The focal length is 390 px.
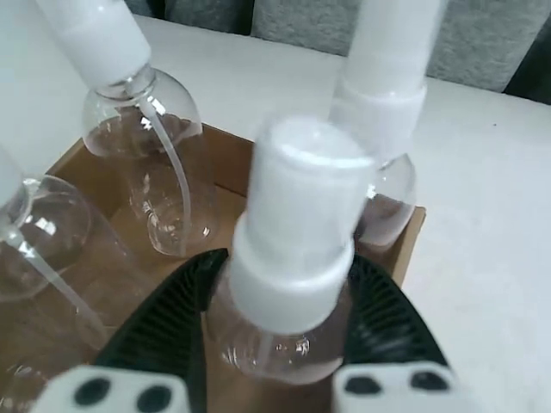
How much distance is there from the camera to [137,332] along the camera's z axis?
0.089 meters

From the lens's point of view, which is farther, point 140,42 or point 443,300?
point 443,300

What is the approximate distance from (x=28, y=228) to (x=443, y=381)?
105 millimetres

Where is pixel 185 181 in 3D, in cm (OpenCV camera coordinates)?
(-4.1, -1.0, 16.4)

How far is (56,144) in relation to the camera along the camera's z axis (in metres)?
0.244

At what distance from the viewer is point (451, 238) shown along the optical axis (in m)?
0.218

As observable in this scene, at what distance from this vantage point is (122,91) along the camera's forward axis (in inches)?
4.71

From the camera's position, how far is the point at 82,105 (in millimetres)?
263

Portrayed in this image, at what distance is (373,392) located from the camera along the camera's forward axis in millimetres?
73

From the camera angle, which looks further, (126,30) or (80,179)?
(80,179)

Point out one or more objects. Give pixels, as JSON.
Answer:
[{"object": "clear bottle", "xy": [297, 198]}]

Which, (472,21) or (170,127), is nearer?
(170,127)

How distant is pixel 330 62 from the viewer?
286 millimetres

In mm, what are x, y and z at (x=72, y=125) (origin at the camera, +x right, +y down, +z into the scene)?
(-137, -53, 253)

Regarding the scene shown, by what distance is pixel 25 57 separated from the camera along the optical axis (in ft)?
0.931

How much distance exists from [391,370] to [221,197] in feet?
0.518

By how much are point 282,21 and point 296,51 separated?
2.3 cm

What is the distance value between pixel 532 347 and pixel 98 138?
213 mm
